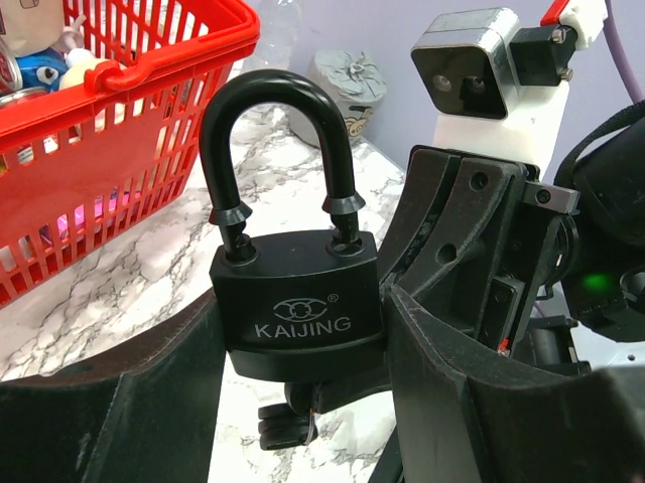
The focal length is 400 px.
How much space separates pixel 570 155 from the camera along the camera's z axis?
226 mm

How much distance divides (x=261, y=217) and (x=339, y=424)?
0.874 feet

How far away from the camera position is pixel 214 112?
0.098 meters

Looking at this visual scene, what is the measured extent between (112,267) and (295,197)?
25.0cm

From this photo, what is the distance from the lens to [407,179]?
0.188 metres

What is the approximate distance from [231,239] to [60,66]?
1.335ft

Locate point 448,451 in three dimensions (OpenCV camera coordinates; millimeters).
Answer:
(23, 38, 73)

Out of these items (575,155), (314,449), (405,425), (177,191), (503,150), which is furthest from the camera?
(177,191)

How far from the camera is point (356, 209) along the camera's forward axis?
0.375ft

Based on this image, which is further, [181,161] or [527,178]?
[181,161]

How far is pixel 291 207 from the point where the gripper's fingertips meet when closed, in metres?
0.405

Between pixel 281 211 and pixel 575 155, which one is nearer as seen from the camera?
pixel 575 155

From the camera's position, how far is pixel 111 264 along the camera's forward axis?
41.3 cm

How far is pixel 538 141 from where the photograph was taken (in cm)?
16.9

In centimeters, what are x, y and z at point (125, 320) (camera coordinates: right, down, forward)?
(-19.9, 7.4, 39.0)

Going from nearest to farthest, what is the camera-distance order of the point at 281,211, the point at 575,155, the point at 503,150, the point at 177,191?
the point at 503,150
the point at 575,155
the point at 177,191
the point at 281,211

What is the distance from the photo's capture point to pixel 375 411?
17.32 inches

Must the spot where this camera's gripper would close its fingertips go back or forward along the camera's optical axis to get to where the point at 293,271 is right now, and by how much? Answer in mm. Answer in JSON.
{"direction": "back", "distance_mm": 32}

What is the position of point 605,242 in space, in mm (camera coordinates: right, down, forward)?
(163, -3, 227)

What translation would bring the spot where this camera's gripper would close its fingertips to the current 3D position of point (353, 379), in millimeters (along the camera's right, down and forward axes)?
(18, 36, 12)

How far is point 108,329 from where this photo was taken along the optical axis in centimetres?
38.0

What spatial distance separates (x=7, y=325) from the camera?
35.0 cm

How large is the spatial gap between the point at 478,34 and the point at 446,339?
0.128m

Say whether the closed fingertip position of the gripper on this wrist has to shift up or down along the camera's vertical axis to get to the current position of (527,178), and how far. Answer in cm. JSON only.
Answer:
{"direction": "up", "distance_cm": 4.8}

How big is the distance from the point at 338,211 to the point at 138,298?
0.359 m

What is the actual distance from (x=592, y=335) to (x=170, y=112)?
0.437m

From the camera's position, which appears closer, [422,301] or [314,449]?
[422,301]
